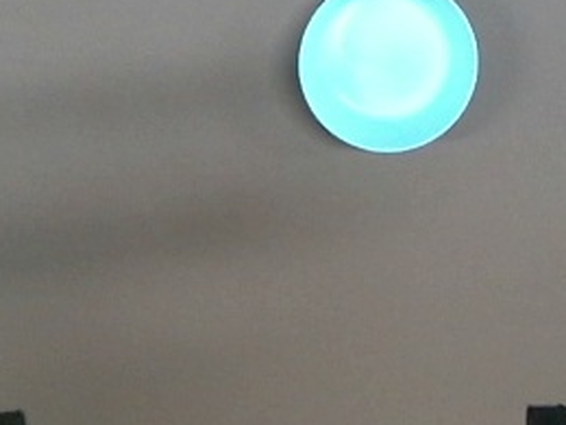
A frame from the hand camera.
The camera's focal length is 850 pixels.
> distance from camera to the blue bowl at (386, 64)? Report lengths in centimetres. No need to be exact. Number only.
59
> Tell me the distance from the camera to point (273, 136). Report lengths in centimetres. No need to be exact. Number only.
62
> what is distance between the blue bowl at (386, 64) and point (260, 64)
Report lengths in centimetres. No need to be exact. Number only.
9
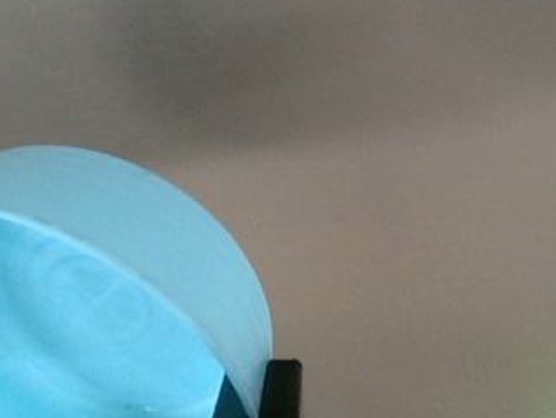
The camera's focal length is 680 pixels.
> distance from camera to point (4, 41)? Report lengths in centimetres. No need to be exact. Number only.
38
> Tell me the distance from the camera to point (430, 376). Report lengths in centimetres. No need to be exact. Number only.
50
> what is distance between point (4, 41) and point (139, 275)
Report lengths in centimetres. No need to be exact. Number only.
30
